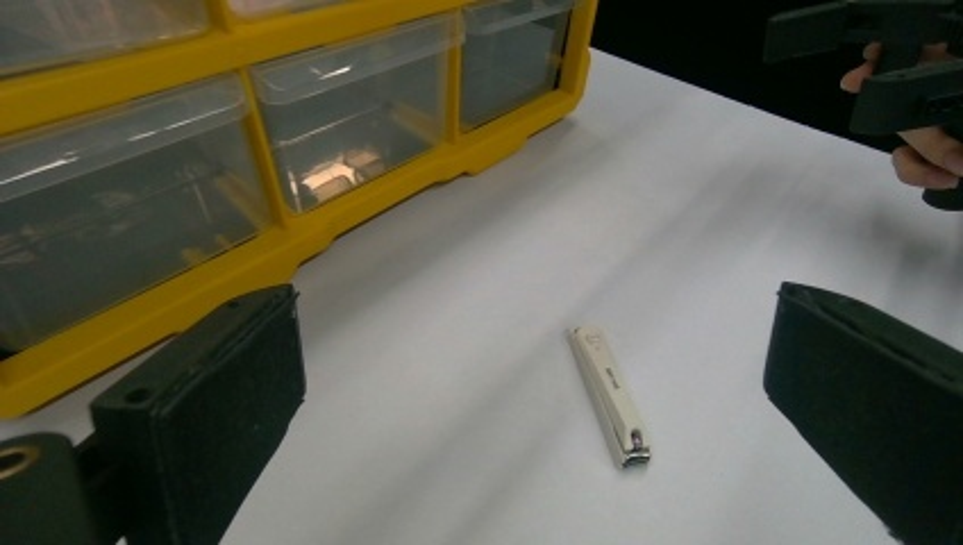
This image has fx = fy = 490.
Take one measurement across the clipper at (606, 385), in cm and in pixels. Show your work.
Actual size: about 6.6 cm
Opposite edges: (585, 327), (636, 463)
Size in pixels = sqrt((636 - 585)^2 + (463 - 327)^2) = 145 px
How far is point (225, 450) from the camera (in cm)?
6.7
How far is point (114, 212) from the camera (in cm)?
18.9
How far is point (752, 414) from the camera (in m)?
0.220
